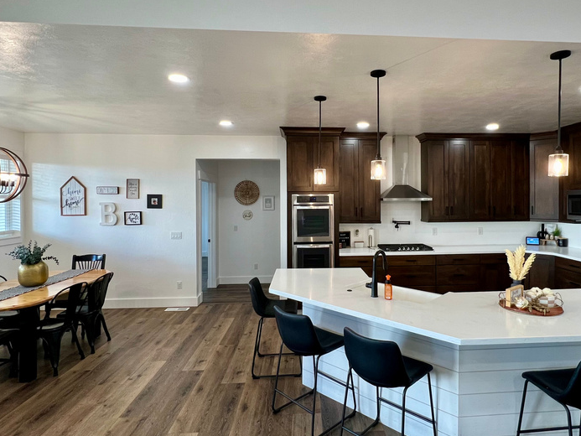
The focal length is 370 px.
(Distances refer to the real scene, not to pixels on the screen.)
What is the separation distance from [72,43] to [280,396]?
295cm

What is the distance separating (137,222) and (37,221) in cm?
146

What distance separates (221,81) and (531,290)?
2.81 metres

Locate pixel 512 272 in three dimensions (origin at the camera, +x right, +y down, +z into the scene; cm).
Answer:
(149, 37, 236)

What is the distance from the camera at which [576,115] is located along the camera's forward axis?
3997mm

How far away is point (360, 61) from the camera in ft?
8.21

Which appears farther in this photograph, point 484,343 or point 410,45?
point 410,45

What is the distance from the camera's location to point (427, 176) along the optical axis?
5437 mm

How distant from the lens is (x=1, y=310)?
3.35 meters

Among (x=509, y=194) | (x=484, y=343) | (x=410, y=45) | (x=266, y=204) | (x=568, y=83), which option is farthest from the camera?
(x=266, y=204)

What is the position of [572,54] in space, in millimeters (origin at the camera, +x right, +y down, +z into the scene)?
(1851, -1077, 2218)

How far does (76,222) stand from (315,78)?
4.70m

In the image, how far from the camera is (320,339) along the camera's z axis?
275cm

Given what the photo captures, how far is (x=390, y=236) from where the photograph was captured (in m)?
5.77

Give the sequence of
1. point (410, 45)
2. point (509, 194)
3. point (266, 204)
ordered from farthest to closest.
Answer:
point (266, 204)
point (509, 194)
point (410, 45)

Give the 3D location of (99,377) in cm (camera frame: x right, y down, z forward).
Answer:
(-173, 146, 369)

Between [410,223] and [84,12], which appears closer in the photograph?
[84,12]

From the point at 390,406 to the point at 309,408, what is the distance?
650 millimetres

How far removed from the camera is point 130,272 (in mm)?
5992

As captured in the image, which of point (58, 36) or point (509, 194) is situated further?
point (509, 194)

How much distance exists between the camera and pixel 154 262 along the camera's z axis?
5.98 metres

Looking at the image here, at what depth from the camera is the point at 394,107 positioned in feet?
12.6

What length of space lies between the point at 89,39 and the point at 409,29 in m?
1.89
